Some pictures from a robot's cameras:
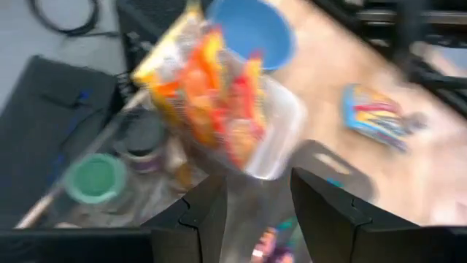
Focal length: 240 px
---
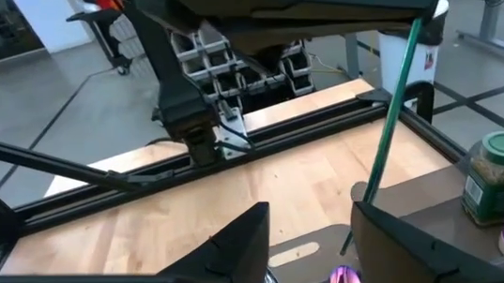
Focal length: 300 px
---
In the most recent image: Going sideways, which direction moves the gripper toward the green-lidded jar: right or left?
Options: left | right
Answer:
right
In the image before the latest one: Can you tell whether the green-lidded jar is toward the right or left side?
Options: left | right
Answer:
left
